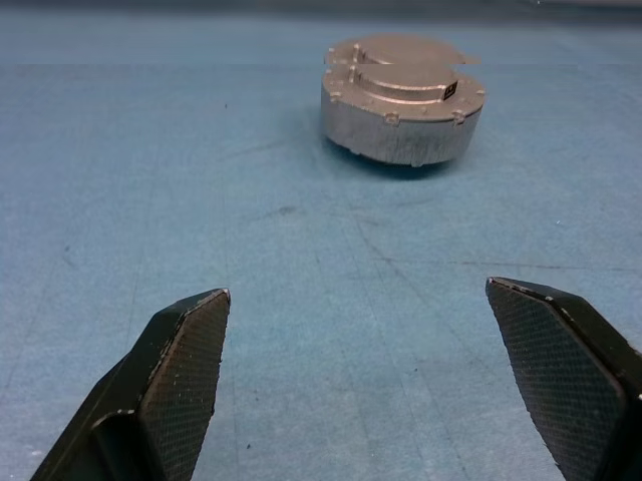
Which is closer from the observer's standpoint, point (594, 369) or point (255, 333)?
point (594, 369)

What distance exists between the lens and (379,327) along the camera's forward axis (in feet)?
0.536

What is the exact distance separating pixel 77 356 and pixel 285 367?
0.079 meters

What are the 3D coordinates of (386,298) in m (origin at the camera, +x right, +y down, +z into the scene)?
(0.028, 0.023, 0.173)

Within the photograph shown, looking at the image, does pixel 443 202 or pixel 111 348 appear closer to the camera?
pixel 111 348

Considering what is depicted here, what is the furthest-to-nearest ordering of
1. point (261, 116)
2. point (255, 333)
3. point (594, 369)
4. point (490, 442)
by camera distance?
1. point (261, 116)
2. point (255, 333)
3. point (490, 442)
4. point (594, 369)

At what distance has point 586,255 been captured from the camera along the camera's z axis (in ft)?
0.646

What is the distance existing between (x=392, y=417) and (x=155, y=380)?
100 millimetres

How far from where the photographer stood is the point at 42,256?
17.6cm

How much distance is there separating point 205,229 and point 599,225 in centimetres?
20.9

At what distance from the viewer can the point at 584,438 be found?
6.9cm

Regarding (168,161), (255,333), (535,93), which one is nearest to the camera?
(255,333)

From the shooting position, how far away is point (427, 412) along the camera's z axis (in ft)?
0.465

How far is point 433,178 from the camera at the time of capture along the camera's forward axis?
22.9cm

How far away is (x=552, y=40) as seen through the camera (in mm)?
402

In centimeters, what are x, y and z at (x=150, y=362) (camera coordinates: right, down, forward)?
(-3.0, 2.0, 6.8)

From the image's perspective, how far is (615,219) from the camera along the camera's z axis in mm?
216

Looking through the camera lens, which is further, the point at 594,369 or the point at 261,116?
the point at 261,116

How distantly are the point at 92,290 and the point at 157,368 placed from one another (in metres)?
0.122

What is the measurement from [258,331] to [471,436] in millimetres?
87

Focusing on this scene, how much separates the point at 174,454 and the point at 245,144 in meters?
0.197

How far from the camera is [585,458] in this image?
6.9cm

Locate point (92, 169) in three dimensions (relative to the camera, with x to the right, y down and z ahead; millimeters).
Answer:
(-128, -43, 216)
